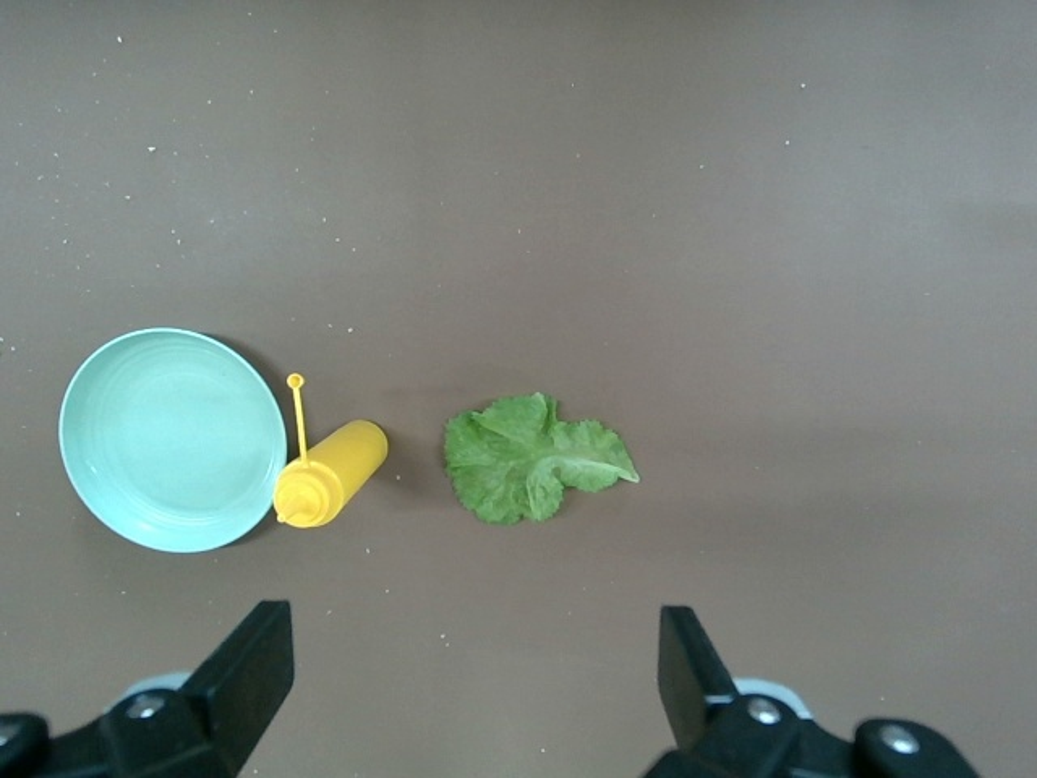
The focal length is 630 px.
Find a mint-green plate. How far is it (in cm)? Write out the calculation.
Pixel: (170, 428)
Opposite edges: (138, 542), (205, 335)
Apparent size = sqrt((205 - 138)^2 + (542 - 335)^2) = 218 px
Physical size: about 19.7 cm
Depth = focal length * physical size / apparent size = 630 * 19.7 / 218 = 56.9 cm
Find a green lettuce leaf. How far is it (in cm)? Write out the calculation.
Pixel: (512, 457)
Opposite edges: (454, 486), (601, 426)
Apparent size = sqrt((601 - 454)^2 + (486 - 426)^2) = 159 px
Physical size: about 14.0 cm
Depth = focal length * physical size / apparent size = 630 * 14.0 / 159 = 55.5 cm
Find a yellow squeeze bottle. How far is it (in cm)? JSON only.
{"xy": [318, 482], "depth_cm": 41.0}
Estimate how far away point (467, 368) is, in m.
0.55
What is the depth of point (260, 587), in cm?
58.2
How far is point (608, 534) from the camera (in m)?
0.57
